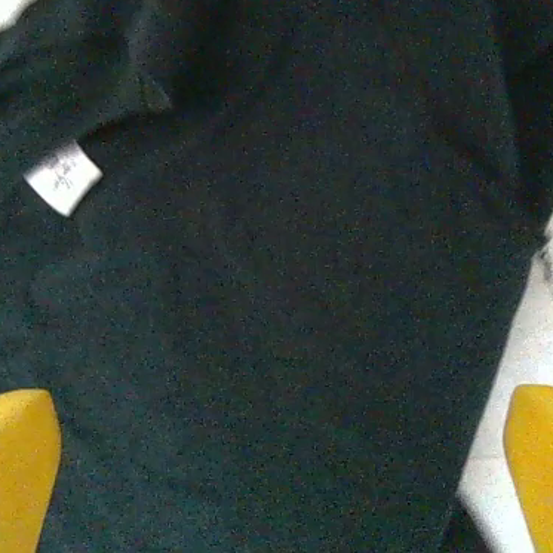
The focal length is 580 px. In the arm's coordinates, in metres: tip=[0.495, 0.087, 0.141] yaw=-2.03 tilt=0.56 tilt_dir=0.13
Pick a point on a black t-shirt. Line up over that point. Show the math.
Black t-shirt: pixel (318, 55)
Where the gripper would land: (384, 302)
Error right in the picture: about -0.021 m
Error up in the picture: about 0.083 m
Picture right, in the arm's axes = (cos(yaw), sin(yaw)) = (cos(-2.03), sin(-2.03)) = (-0.443, -0.896)
Picture up, in the arm's axes = (-sin(yaw), cos(yaw)) = (0.896, -0.443)
Move = error right * picture right + error up * picture up = -0.021 * (-0.443, -0.896) + 0.083 * (0.896, -0.443) = (0.084, -0.018) m
Target = tip + move = (0.495, 0.087) + (0.084, -0.018) = (0.579, 0.069) m
Distance to move = sqrt(0.084^2 + (-0.018)^2) = 0.086 m
Already lined up (within 0.02 m)? 0.086 >= 0.02, so no
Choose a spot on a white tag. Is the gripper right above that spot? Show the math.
White tag: pixel (67, 174)
Where the gripper would land: (384, 302)
Error right in the picture: about -0.134 m
Error up in the picture: about 0.047 m
Picture right, in the arm's axes = (cos(yaw), sin(yaw)) = (cos(-2.03), sin(-2.03)) = (-0.443, -0.896)
Picture up, in the arm's axes = (-sin(yaw), cos(yaw)) = (0.896, -0.443)
Move = error right * picture right + error up * picture up = -0.134 * (-0.443, -0.896) + 0.047 * (0.896, -0.443) = (0.101, 0.099) m
Target = tip + move = (0.495, 0.087) + (0.101, 0.099) = (0.596, 0.186) m
Distance to move = sqrt(0.101^2 + 0.099^2) = 0.141 m
Lined up (within 0.02 m)? 0.141 >= 0.02, so no
